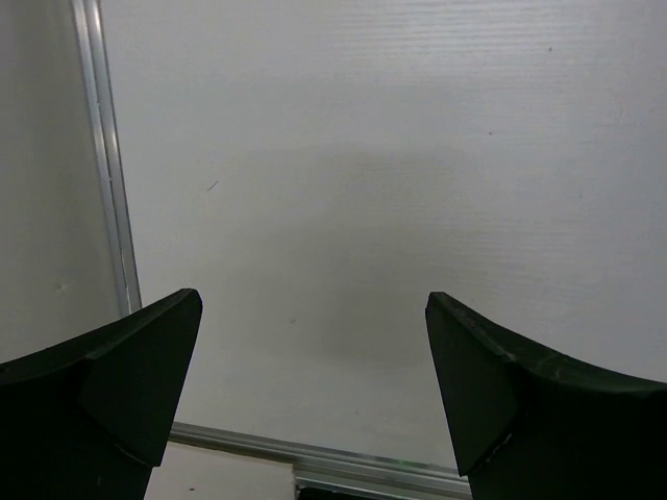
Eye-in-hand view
Question: Next, the distance between pixel column 279, row 400 and the aluminium rail @ column 114, row 209.
Answer: From pixel column 279, row 400 to the aluminium rail @ column 114, row 209 it is 24.0 centimeters.

Question: Next, the distance between pixel column 589, row 17 and pixel column 483, row 100.
Answer: From pixel column 589, row 17 to pixel column 483, row 100 it is 7.5 centimeters.

Question: Next, the distance between pixel column 412, row 199 and pixel column 471, row 470.
Answer: From pixel column 412, row 199 to pixel column 471, row 470 it is 22.9 centimeters.

Question: Next, the distance between pixel column 288, row 67 and pixel column 474, row 395.
Answer: From pixel column 288, row 67 to pixel column 474, row 395 it is 27.3 centimeters.

Question: Is pixel column 474, row 395 farther from the camera than the aluminium rail @ column 114, row 209, or is it the other way around?
Answer: Between the aluminium rail @ column 114, row 209 and pixel column 474, row 395, the one that lies farther from the camera is the aluminium rail @ column 114, row 209.

Question: Estimate the camera's range to pixel column 279, row 400.
Answer: From the lens, pixel column 279, row 400 is about 39.3 centimeters away.

